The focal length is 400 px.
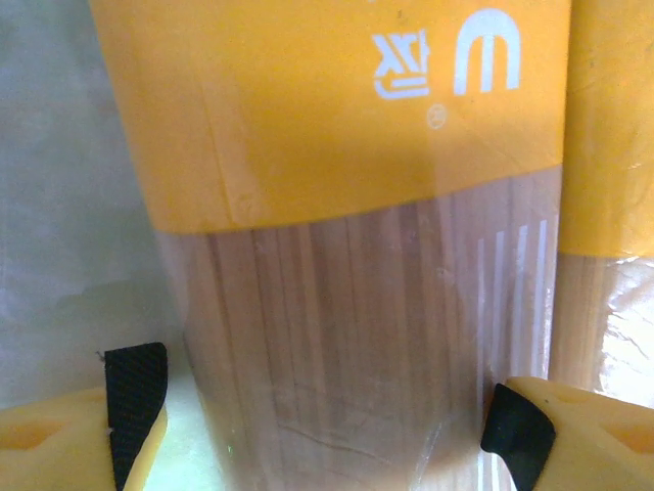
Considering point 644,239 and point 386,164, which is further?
point 644,239

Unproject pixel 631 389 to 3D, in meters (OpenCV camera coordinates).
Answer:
(0.076, 0.036, 0.099)

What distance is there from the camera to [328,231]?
6.2cm

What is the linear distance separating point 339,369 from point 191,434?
0.161ft

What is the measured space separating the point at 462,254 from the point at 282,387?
1.57 inches

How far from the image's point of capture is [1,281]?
77 millimetres

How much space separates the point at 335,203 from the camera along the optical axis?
61 mm

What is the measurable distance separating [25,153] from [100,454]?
0.06 meters

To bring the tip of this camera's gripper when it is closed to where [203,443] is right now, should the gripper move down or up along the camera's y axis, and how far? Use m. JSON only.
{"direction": "down", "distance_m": 0.019}

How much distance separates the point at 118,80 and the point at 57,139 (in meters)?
0.02

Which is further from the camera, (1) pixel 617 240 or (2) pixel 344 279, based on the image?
(1) pixel 617 240

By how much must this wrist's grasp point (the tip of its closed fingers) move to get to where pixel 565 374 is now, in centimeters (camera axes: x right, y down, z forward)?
(5.9, 0.3, 0.5)

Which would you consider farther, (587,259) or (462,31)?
(587,259)

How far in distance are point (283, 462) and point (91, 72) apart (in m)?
0.08

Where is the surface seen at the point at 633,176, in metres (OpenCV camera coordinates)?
(0.065, -0.015, 0.084)

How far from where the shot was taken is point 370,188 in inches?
2.41

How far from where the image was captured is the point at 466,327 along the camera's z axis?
77 millimetres

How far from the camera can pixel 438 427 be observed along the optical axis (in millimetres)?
81

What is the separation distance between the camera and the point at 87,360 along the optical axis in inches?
3.35

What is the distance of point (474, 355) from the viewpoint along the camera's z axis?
7.9cm

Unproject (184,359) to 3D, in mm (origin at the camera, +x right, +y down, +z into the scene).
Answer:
(-32, 26, 91)

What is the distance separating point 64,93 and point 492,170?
0.08 metres

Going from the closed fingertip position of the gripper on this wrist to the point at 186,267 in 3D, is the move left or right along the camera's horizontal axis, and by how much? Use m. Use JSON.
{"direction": "left", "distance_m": 0.025}

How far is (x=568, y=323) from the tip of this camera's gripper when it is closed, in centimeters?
5.8

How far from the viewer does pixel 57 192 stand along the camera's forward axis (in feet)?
0.25
